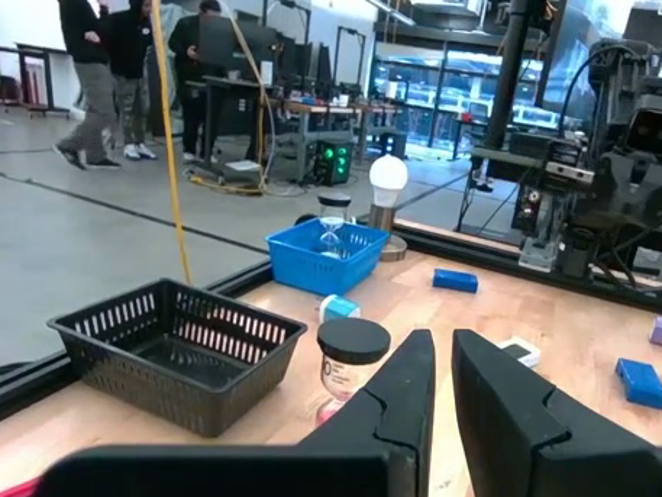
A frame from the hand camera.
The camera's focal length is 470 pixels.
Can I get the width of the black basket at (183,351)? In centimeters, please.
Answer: 16.1 centimeters
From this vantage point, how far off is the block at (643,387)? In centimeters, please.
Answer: 44.3 centimeters
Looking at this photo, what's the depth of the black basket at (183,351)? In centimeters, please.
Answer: 41.2 centimeters
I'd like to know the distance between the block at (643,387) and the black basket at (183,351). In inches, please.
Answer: 16.8 inches
